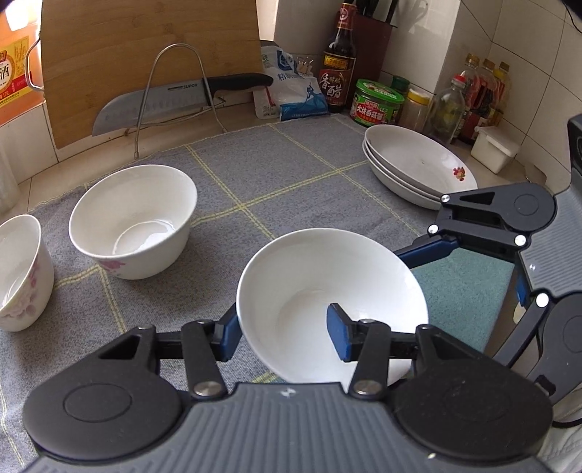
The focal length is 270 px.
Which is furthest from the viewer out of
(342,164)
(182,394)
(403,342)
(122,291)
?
(342,164)

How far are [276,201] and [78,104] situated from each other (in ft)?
0.95

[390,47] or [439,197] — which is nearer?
[439,197]

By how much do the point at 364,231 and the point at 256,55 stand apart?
35.4cm

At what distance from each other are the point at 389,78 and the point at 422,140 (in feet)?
0.84

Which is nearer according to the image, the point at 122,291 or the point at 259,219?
the point at 122,291

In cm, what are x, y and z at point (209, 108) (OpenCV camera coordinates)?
(-11.9, -20.5, 36.6)

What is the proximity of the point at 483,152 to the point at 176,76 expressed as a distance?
64.0 cm

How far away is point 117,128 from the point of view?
0.29 meters

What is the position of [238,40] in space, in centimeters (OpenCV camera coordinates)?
(-8.1, -33.3, 35.0)

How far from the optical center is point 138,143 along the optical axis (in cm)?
35.0

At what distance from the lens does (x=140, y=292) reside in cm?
19.5

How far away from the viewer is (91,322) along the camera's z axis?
0.552 feet

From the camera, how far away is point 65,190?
0.27 meters

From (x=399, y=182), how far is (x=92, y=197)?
323mm

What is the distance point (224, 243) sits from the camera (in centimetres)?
24.3

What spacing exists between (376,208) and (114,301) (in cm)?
28.7

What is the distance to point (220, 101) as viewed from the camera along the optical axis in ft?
1.24

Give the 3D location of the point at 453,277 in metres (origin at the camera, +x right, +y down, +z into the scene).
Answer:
(0.175, 0.036, 0.248)

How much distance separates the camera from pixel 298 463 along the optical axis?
0.04 m

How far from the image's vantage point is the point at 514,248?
11.1cm

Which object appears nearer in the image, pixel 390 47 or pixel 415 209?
pixel 415 209

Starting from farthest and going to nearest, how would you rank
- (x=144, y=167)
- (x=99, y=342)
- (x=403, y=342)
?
1. (x=144, y=167)
2. (x=99, y=342)
3. (x=403, y=342)
